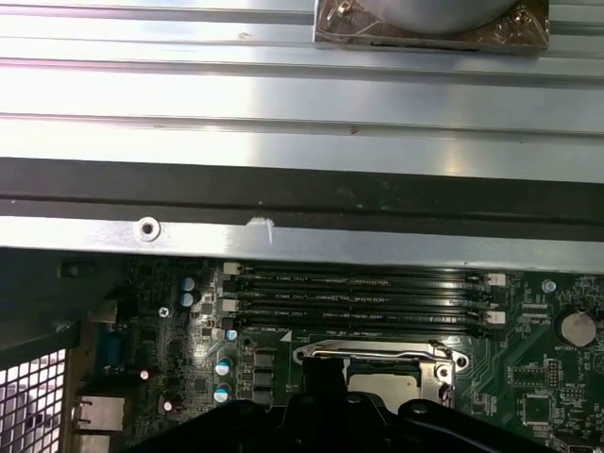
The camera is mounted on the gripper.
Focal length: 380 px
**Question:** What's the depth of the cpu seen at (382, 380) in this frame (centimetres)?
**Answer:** 21.0 cm

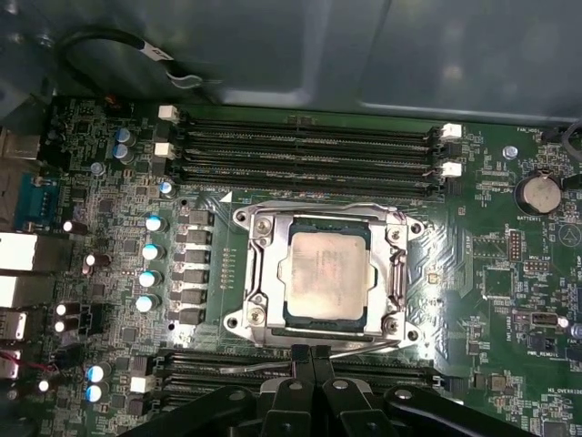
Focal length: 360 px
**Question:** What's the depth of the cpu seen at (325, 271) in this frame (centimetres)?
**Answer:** 18.3 cm

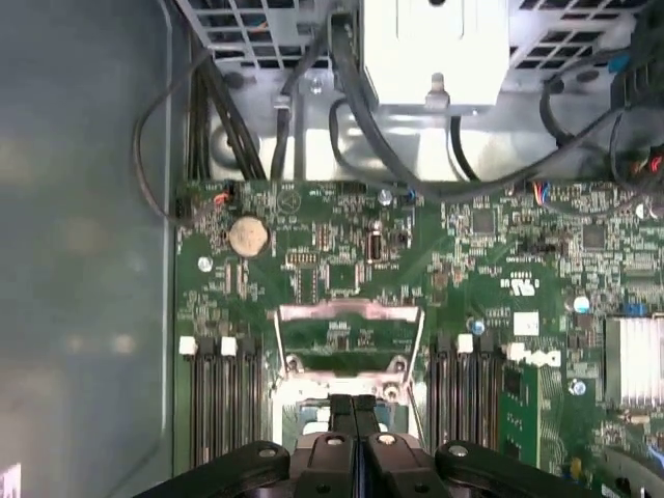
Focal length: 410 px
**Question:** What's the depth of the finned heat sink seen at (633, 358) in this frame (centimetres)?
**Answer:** 20.3 cm

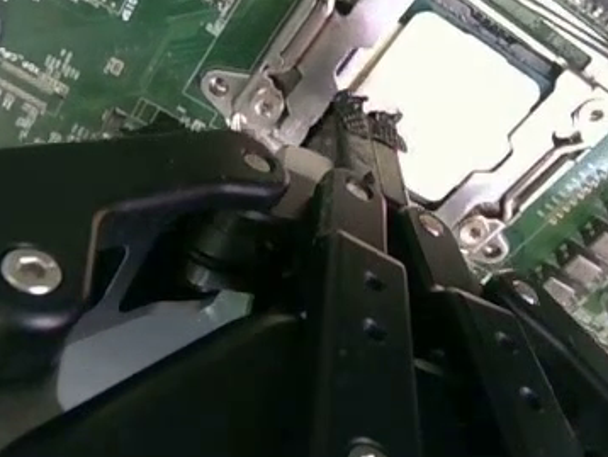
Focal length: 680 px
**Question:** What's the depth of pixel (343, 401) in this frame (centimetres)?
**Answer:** 7.1 cm

